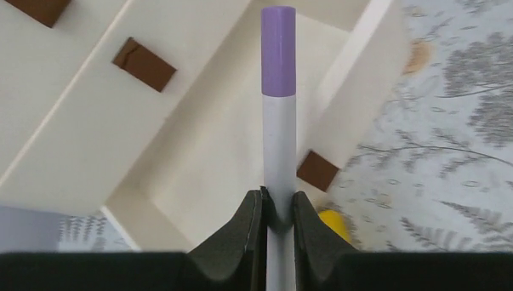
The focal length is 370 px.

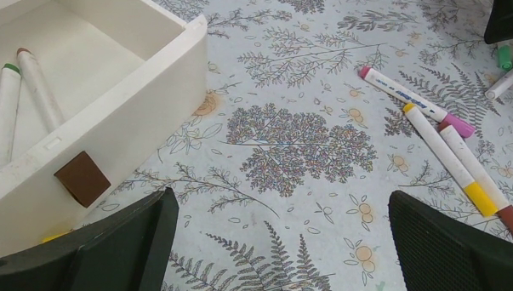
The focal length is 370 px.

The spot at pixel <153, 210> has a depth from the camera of 4.9 in.
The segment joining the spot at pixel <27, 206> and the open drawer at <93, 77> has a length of 5.5 in.
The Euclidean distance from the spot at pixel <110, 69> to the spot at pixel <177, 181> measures 4.6 in.
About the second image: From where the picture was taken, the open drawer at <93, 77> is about 12.3 in away.
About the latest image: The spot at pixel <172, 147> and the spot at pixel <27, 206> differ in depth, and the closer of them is the spot at pixel <27, 206>.
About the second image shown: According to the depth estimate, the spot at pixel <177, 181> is 11.1 in from the camera.
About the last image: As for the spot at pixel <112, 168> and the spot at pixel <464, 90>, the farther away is the spot at pixel <464, 90>.
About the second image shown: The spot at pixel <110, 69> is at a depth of 12.5 in.
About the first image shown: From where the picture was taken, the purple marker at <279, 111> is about 5.3 in away.
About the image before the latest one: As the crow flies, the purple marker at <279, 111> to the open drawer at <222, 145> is 8.5 in.
